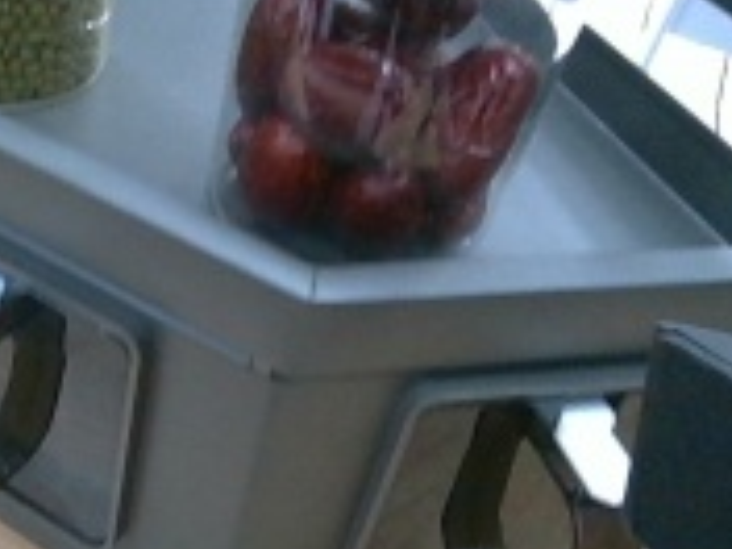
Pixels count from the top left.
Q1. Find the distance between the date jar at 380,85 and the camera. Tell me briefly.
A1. Looks like 15.4cm.

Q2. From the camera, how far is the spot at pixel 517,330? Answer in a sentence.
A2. It's roughly 16.6cm from the lens.

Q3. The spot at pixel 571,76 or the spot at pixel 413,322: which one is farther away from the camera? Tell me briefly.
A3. The spot at pixel 571,76, by depth.

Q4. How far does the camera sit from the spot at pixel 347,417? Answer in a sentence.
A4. It's 16.8cm away.

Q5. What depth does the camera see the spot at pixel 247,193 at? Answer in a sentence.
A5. I'd estimate 17.4cm.

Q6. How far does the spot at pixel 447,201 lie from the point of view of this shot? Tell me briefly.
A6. Roughly 17.1cm.

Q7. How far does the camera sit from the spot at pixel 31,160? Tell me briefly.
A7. Somewhere near 15.4cm.

